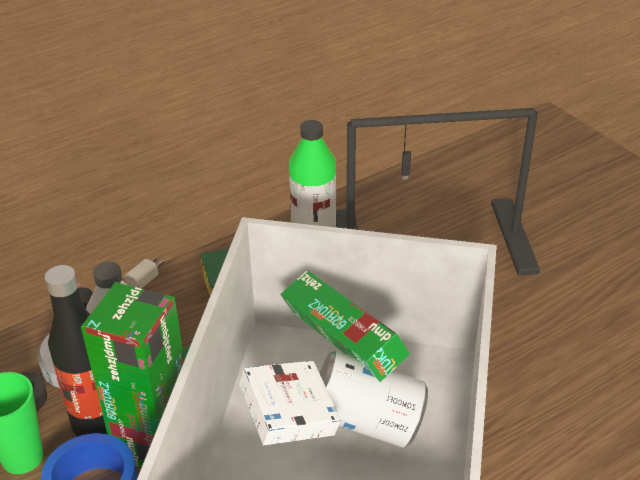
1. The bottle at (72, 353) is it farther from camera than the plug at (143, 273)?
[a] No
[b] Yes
a
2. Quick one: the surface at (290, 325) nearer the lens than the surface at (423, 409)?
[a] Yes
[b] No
b
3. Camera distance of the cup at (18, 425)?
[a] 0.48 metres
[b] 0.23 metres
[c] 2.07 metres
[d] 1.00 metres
d
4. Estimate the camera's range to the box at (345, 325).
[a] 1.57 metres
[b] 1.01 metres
b
